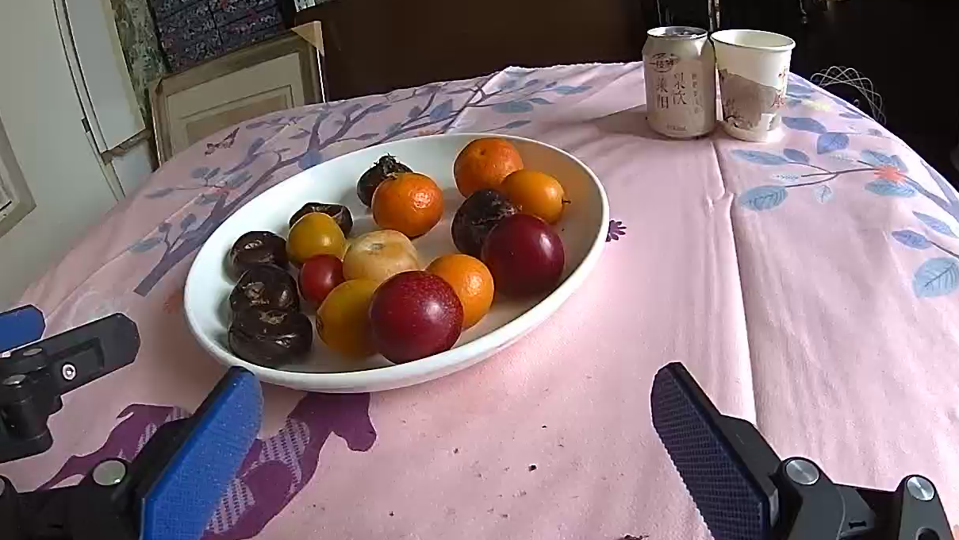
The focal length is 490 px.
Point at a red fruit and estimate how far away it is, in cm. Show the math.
Position in the image: (417, 316)
Endpoints: (370, 327), (459, 300)
Apparent size = sqrt((459 - 370)^2 + (327 - 300)^2) = 93 px
Actual size: about 3.6 cm
Distance from the camera = focal length * actual size / apparent size = 490 * 3.6 / 93 = 19.0 cm
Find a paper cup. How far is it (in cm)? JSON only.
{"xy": [753, 62], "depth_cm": 31.0}
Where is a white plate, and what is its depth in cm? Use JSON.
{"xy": [431, 155], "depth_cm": 38.1}
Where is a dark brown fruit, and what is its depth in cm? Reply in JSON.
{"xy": [484, 209], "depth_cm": 26.9}
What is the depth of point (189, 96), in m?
1.275
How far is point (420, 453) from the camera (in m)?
0.184
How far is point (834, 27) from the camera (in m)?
0.832
